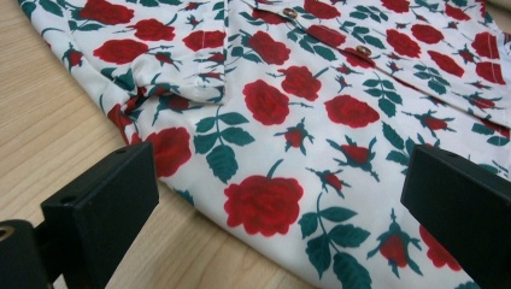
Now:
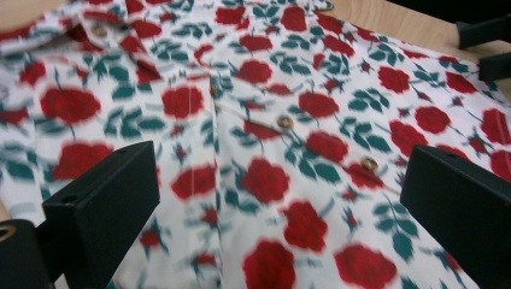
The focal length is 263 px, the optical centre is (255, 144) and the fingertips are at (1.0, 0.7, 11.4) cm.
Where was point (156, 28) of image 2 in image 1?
out of view
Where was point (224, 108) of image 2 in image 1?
out of view
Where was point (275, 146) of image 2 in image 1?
[279, 28]
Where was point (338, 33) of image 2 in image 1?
out of view
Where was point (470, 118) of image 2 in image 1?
[462, 38]
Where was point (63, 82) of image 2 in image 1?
out of view
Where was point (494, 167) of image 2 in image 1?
[479, 72]
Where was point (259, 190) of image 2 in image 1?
[262, 52]
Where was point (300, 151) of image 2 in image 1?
[301, 34]
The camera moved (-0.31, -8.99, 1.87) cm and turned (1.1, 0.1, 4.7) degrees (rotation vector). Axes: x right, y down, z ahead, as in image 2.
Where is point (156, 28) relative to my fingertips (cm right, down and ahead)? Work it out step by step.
Match in image 1: out of view, so can't triangulate
Estimated depth: about 26.6 cm
Right of the camera: about -10.2 cm
Down from the camera: about -11.9 cm
Offset = (right, down, depth) - fingertips = (-10.2, -11.9, 26.6) - (1.0, 0.7, 11.4) = (-11.2, -12.6, 15.2) cm
Would the fingertips close on that exact spot? no
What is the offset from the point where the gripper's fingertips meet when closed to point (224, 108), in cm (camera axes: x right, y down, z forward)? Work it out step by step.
Match in image 1: out of view, so can't triangulate
Estimated depth: about 20.5 cm
Right of the camera = (x - centre x) * depth / focal length = (224 - 255) * 20.5 / 263 = -2.4 cm
Down from the camera = (y - centre y) * depth / focal length = (108 - 144) * 20.5 / 263 = -2.8 cm
Offset = (right, down, depth) - fingertips = (-2.4, -2.8, 20.5) - (1.0, 0.7, 11.4) = (-3.4, -3.5, 9.1) cm
Would the fingertips close on that exact spot? no
